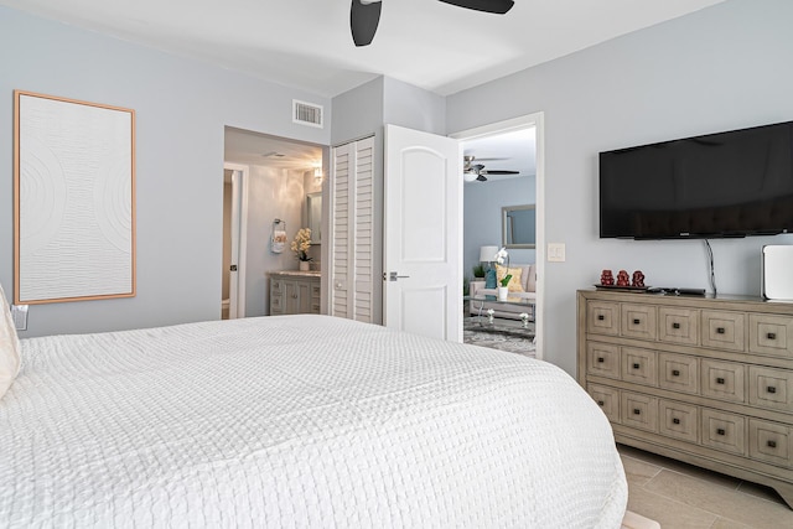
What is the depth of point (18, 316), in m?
2.668
